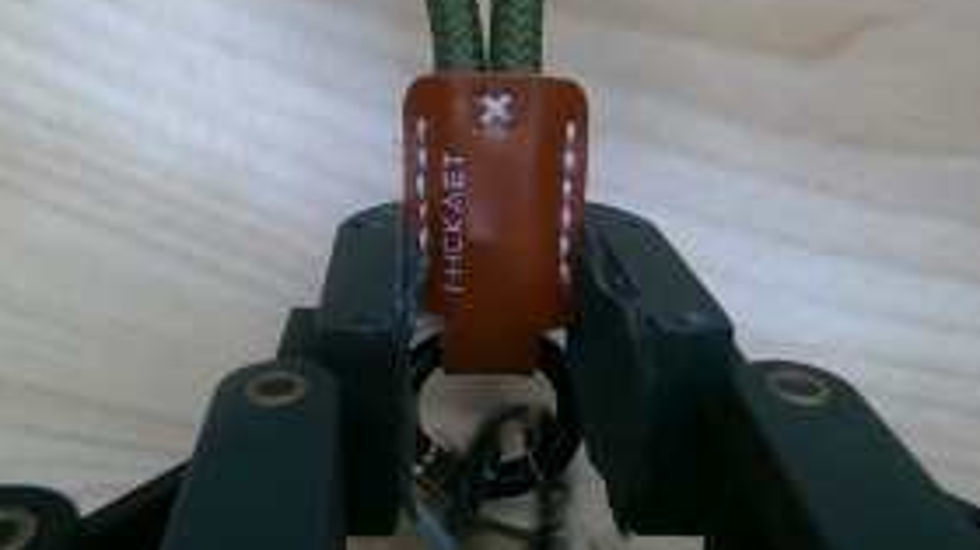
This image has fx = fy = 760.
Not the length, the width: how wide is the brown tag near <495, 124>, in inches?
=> 0.8 in
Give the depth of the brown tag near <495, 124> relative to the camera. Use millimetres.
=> 90 mm
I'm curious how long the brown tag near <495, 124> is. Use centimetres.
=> 3.6 cm
